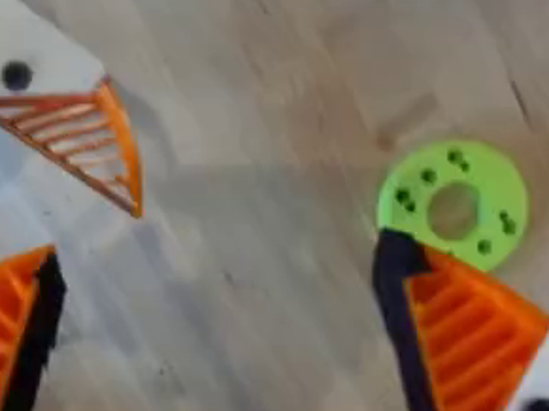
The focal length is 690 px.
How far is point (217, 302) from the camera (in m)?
0.449
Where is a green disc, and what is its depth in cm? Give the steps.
Location: (451, 161)
Endpoints: (392, 168), (526, 225)
Apparent span = sqrt((526 - 392)^2 + (225 - 168)^2) = 146 px
Real span ≈ 9.1 cm
Distance = focal length * real span / apparent span = 690 * 9.1 / 146 = 43.0 cm
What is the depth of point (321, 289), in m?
0.449
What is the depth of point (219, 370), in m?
0.452
